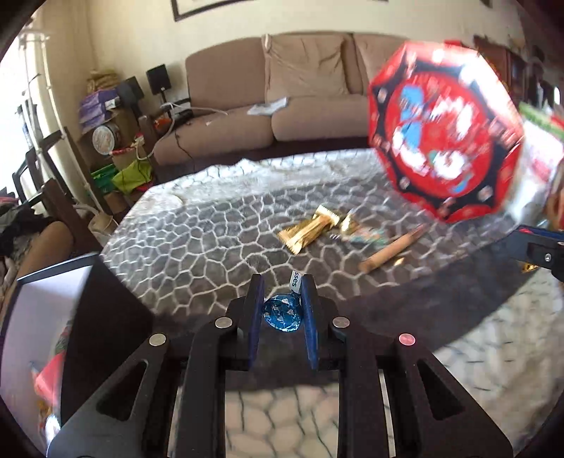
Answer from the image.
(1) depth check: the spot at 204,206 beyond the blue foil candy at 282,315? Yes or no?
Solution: Yes.
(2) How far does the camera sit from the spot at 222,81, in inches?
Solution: It's about 46.0 in away.
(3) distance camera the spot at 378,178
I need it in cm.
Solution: The spot at 378,178 sits about 38.8 cm away.
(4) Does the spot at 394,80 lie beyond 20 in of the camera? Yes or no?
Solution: No.
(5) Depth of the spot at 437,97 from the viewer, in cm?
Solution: About 18.8 cm from the camera.
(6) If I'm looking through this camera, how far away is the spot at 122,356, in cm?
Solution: The spot at 122,356 sits about 14.3 cm away.
